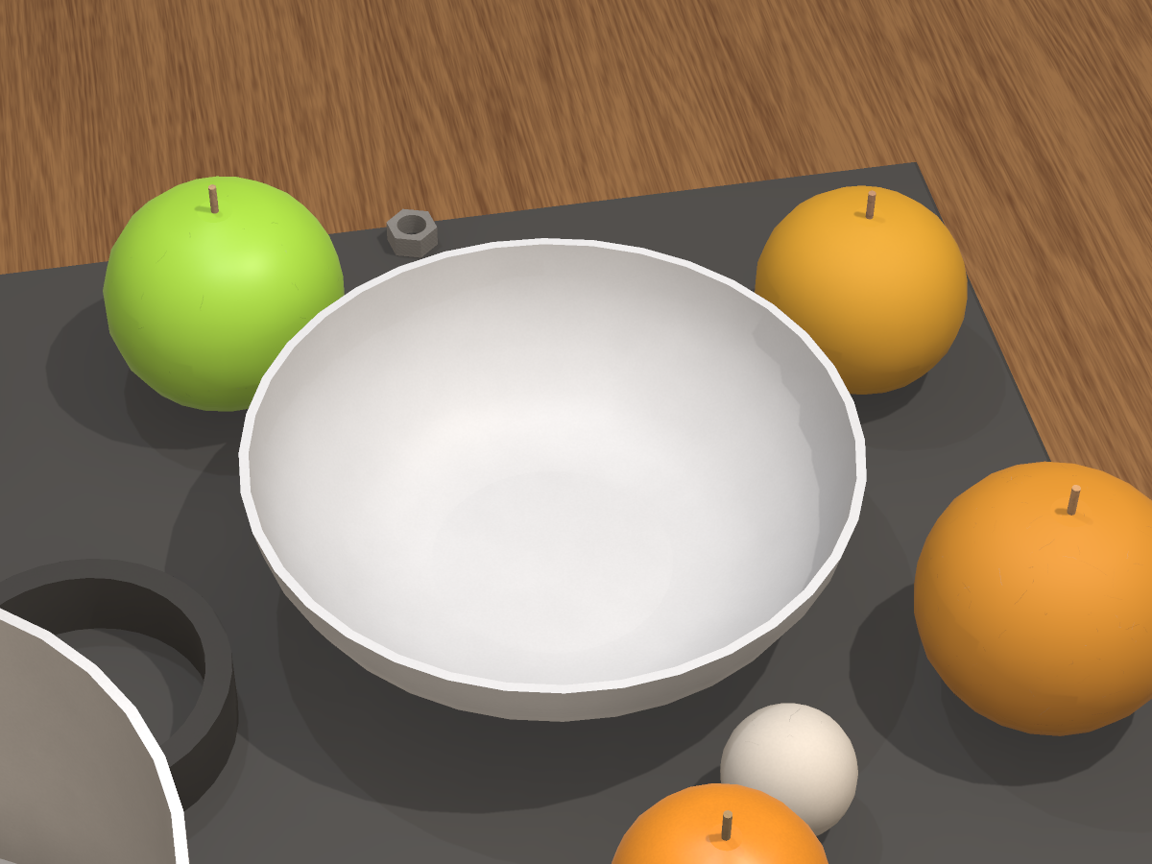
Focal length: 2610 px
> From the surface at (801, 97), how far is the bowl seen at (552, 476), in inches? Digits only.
51.7
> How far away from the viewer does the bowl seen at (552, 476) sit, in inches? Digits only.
33.8
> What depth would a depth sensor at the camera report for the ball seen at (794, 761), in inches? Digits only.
29.0
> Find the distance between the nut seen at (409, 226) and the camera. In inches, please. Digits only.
37.2
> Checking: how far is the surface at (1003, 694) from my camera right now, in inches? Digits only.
29.7
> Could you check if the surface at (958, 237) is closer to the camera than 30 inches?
No
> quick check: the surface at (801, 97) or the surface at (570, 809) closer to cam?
surface at (570, 809)
